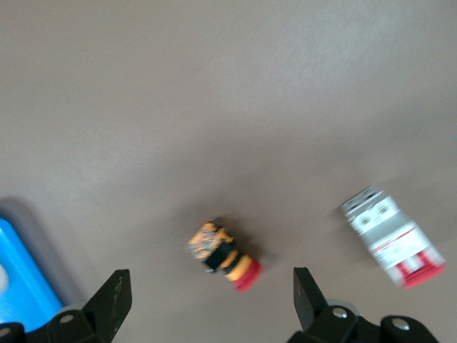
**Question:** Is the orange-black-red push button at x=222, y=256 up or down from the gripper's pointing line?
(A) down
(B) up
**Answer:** (A)

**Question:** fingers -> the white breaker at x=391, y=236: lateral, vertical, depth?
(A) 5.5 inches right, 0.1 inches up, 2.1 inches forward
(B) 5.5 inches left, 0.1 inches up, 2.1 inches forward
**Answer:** (A)

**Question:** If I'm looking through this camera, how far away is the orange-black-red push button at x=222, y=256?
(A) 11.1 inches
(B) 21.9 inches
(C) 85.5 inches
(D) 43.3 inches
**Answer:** (A)

